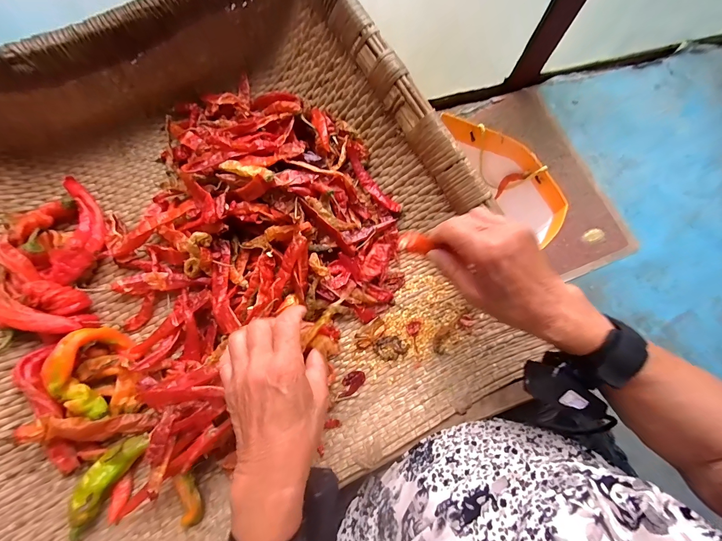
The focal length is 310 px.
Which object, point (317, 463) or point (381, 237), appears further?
point (381, 237)

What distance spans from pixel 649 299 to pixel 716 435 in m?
0.746

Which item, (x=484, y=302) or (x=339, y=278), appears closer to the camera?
(x=484, y=302)

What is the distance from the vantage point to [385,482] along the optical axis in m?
0.325

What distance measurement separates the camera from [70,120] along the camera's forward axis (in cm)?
40.5

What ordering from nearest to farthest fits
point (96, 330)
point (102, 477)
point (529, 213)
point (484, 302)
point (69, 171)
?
point (484, 302)
point (102, 477)
point (96, 330)
point (69, 171)
point (529, 213)

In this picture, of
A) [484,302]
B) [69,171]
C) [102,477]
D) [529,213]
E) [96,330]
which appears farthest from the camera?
[529,213]

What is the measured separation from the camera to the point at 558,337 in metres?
0.250

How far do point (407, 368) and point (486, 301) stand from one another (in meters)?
0.142

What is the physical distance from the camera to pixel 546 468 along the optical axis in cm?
24.8

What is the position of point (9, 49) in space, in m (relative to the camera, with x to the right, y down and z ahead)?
(-0.370, -0.233, 0.330)

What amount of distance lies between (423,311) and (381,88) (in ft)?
0.896

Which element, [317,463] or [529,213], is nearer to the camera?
[317,463]

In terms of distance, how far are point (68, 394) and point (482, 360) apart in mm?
433

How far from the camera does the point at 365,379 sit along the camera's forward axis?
36.1cm

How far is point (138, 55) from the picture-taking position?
39.1 centimetres

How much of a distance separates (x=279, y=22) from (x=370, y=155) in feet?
0.839

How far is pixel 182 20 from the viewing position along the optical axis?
15.07 inches

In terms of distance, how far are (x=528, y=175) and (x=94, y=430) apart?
68.9 centimetres

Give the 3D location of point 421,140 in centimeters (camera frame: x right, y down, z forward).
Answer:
(7.1, -15.1, 36.5)

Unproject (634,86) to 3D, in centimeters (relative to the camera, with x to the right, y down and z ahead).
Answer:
(89.1, -60.0, 102.0)

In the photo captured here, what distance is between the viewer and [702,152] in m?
1.021

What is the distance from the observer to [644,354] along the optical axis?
0.804 ft
